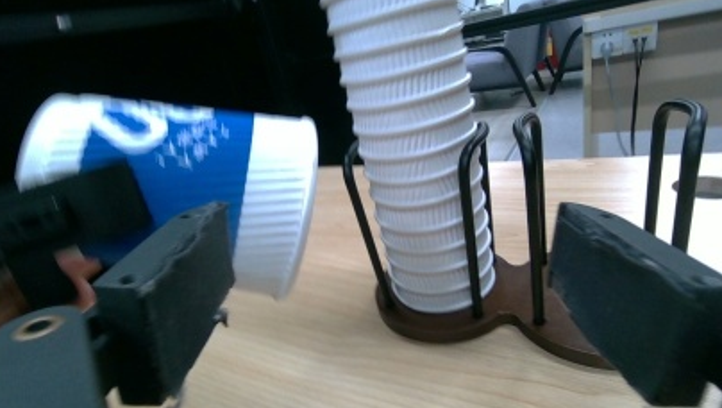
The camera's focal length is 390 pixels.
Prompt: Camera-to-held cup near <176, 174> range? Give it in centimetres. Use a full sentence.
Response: The distance from the camera to the held cup near <176, 174> is 12.8 centimetres.

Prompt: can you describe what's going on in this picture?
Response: a dark gripper-like device on the left is holding a blue and white paper cup tipped on its side above a light wooden table. next to it, a tall stack of white cups stands in a dark rack with black wire loops, and another section of the rack looks empty. chairs and a wall outlet with cords plugged in can be seen in the background.

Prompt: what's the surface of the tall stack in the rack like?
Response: ribbed, with raised rims all the way up

